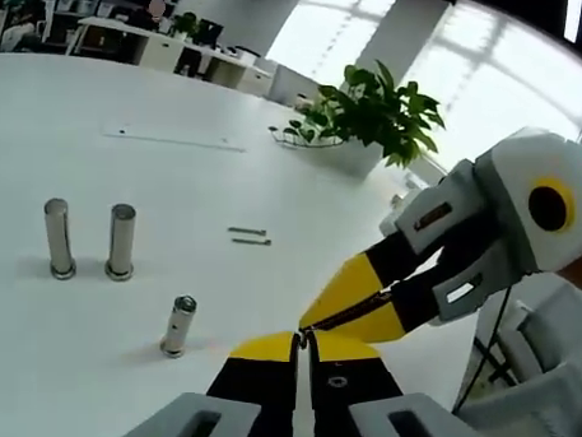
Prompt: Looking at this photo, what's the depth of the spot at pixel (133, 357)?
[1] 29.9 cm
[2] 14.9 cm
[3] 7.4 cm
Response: 2

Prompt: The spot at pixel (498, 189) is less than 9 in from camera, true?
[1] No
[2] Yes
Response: 2

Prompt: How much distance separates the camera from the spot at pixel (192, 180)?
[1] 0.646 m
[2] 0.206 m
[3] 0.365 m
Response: 3

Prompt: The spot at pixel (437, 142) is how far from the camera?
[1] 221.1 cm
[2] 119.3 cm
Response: 1

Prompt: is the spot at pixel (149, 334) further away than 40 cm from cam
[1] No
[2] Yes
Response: 1

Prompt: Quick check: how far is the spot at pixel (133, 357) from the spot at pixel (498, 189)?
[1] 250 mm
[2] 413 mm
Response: 1

